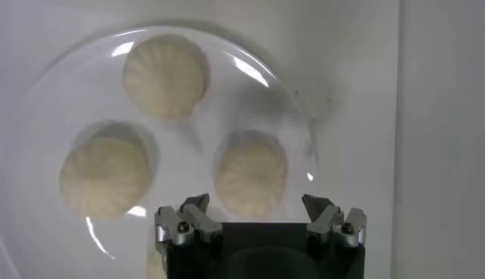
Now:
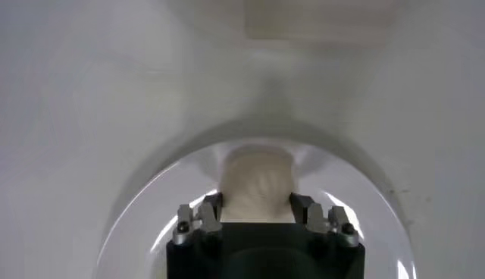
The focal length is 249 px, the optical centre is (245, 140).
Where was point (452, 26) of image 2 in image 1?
out of view
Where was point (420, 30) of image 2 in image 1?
out of view
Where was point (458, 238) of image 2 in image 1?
[358, 137]
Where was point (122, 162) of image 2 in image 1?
[25, 61]
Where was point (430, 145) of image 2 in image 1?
[330, 54]
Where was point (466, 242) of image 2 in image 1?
[364, 141]
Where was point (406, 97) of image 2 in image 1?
[307, 11]
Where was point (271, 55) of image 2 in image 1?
out of view
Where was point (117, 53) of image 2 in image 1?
out of view
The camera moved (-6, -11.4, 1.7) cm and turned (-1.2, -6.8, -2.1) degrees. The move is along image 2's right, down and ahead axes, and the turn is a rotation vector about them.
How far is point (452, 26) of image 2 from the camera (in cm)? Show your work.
In image 1: out of view, so can't triangulate
Depth by eye ≈ 27.6 cm
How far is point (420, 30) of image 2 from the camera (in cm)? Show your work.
In image 1: out of view, so can't triangulate
Depth by eye ≈ 27.3 cm
